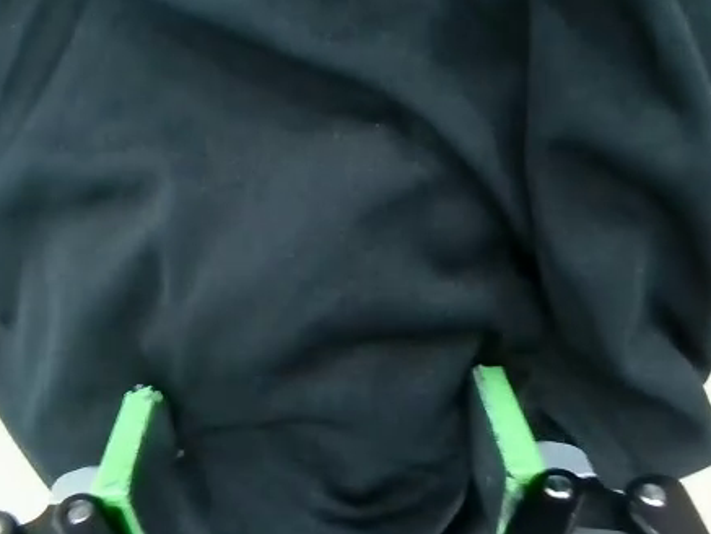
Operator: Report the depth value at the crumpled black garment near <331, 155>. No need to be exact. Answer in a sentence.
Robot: The crumpled black garment near <331, 155> sits about 114 mm away.
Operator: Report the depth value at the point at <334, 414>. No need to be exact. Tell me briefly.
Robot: Close to 126 mm.
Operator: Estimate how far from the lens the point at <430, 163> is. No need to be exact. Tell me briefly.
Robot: Roughly 114 mm.
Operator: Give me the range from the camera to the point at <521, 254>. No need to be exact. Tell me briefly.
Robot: Looks like 122 mm.
